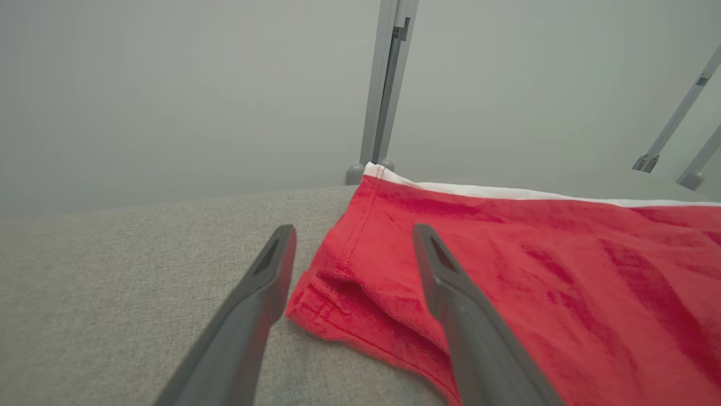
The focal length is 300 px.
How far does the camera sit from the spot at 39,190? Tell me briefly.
426 millimetres, roughly.
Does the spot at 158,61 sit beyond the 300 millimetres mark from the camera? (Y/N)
Y
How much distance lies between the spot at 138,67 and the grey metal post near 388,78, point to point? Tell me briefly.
Roughly 385 millimetres in a straight line.
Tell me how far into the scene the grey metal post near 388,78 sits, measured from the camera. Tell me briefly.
545 millimetres or so.
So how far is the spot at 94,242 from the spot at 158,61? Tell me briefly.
That's roughly 315 millimetres.
